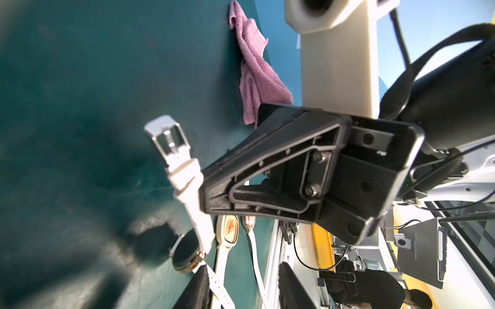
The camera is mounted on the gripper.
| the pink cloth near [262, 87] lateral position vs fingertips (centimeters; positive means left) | -2.6 |
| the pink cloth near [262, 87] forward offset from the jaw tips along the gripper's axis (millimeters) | 208 |
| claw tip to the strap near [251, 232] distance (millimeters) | 133 |
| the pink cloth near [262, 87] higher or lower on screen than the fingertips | higher |
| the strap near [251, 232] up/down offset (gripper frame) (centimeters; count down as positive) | 8.4 |
